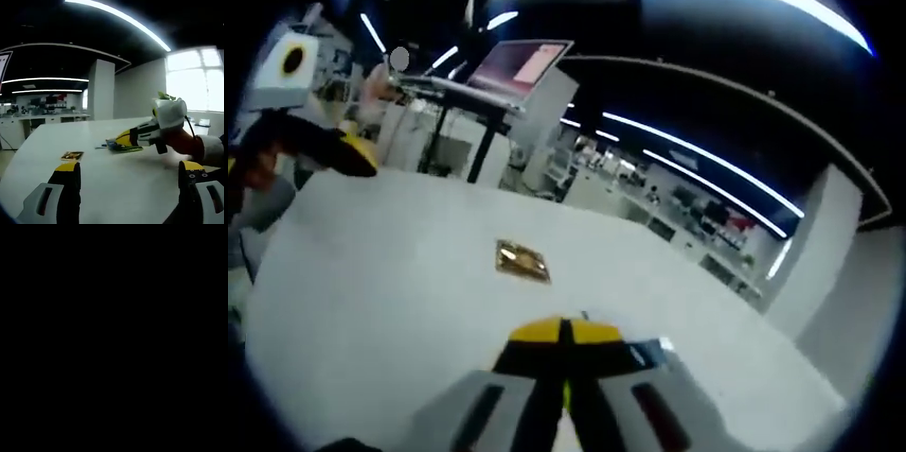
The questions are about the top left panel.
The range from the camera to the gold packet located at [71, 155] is 1ft.
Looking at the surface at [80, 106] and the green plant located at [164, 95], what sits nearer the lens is the green plant located at [164, 95].
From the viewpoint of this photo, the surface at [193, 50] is 5ft away.
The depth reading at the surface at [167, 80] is 8ft.
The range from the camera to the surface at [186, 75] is 6ft.
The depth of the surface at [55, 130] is 2ft.
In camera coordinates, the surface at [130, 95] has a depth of 12ft.
